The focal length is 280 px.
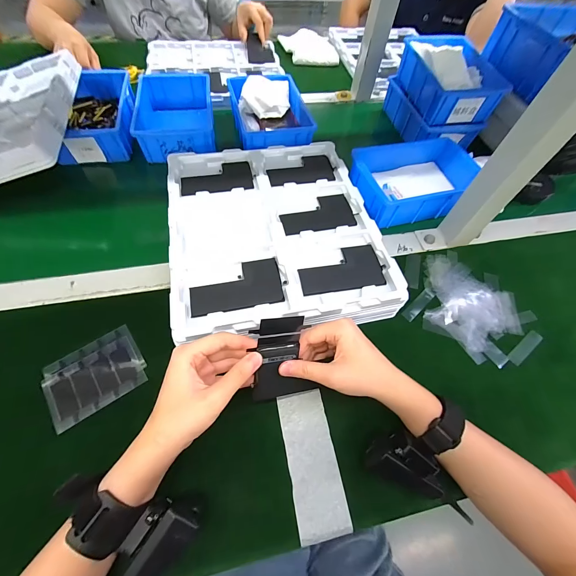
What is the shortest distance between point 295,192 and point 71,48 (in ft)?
1.922

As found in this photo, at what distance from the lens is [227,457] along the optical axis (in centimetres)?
28.0

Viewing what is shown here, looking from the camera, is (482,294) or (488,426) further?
(482,294)

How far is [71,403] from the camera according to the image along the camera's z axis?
301 mm

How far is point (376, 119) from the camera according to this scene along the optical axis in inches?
26.65

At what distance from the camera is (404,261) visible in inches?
16.82

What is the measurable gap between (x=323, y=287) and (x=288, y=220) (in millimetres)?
113

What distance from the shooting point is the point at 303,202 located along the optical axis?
0.414 m

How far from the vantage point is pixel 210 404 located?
8.88 inches

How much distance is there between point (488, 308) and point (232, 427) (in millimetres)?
374

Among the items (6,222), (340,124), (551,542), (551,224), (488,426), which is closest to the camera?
(551,542)

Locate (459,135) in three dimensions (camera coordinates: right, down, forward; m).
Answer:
(0.331, -0.295, 0.543)

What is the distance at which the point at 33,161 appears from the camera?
366 millimetres

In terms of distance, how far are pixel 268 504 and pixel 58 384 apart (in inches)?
10.18

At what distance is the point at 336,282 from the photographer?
0.348m

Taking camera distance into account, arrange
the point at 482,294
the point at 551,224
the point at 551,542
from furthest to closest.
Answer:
the point at 551,224
the point at 482,294
the point at 551,542

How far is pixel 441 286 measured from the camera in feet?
1.344

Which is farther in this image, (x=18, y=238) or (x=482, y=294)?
(x=18, y=238)

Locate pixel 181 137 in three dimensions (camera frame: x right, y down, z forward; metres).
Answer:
(-0.183, -0.258, 0.482)

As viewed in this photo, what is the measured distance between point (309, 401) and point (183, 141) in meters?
0.463

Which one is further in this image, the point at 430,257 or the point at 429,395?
the point at 430,257

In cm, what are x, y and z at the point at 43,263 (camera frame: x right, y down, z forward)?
(-55.6, -5.7, 64.0)

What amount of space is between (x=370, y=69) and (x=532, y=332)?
0.602 metres
